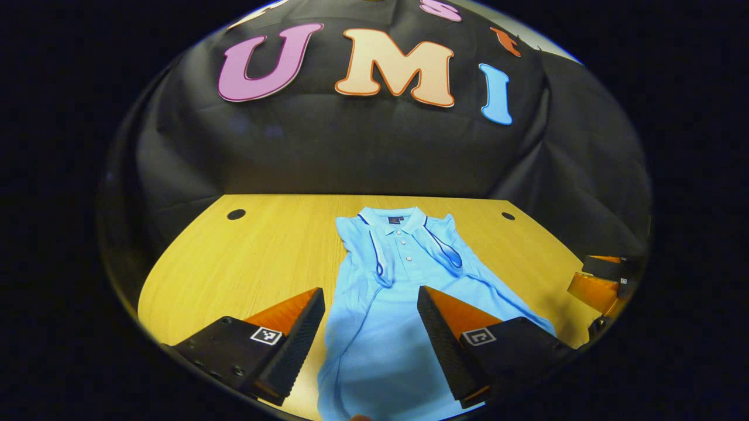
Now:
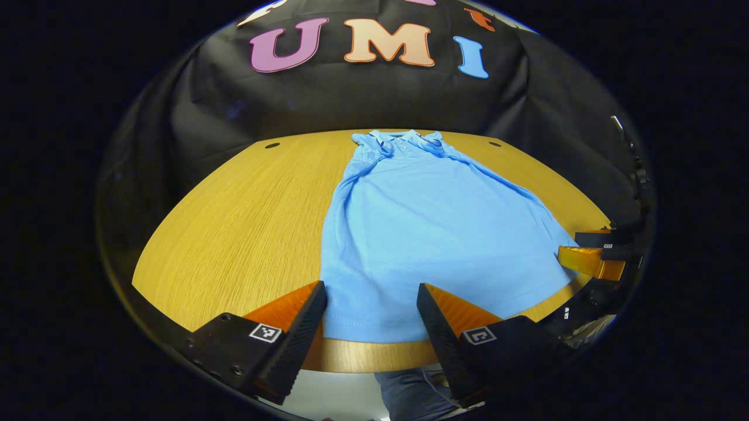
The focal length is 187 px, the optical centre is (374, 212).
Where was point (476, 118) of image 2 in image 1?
[490, 178]
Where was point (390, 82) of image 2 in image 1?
[393, 128]
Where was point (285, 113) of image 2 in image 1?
[254, 163]
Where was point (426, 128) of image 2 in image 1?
[430, 194]
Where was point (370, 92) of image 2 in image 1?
[366, 142]
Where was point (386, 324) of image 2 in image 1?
out of view
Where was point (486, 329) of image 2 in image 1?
on the gripper
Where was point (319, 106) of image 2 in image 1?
[297, 158]
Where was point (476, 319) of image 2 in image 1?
on the gripper
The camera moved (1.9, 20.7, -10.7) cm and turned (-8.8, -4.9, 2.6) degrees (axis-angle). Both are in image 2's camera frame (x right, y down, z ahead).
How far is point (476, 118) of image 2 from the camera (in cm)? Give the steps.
In image 1: (490, 178)
Lens distortion: too large to triangulate
Depth by eye: about 61.1 cm
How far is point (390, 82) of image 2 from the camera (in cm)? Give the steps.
In image 1: (393, 128)
Lens distortion: too large to triangulate
Depth by eye: about 51.7 cm
